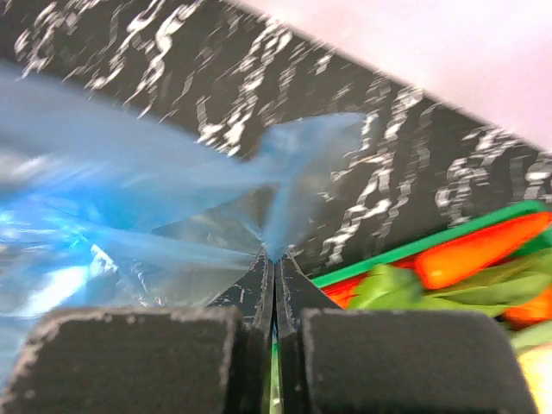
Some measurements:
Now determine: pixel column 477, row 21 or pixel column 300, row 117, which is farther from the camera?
pixel column 300, row 117
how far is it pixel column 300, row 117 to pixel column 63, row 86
32cm
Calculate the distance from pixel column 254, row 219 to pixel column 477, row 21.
33cm
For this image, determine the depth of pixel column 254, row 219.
43cm
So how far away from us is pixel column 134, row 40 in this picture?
46cm
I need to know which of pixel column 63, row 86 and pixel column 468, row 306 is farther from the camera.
pixel column 63, row 86
